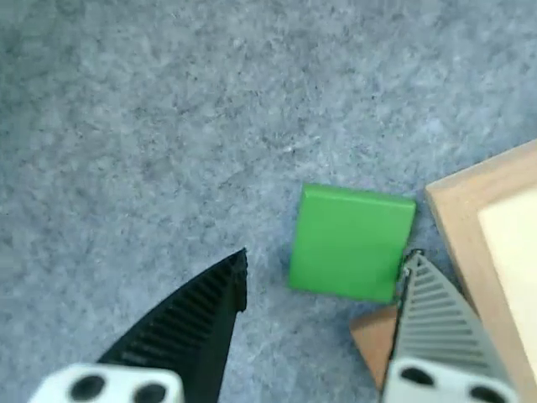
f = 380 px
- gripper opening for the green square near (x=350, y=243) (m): 0.03
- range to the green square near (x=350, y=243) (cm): 12
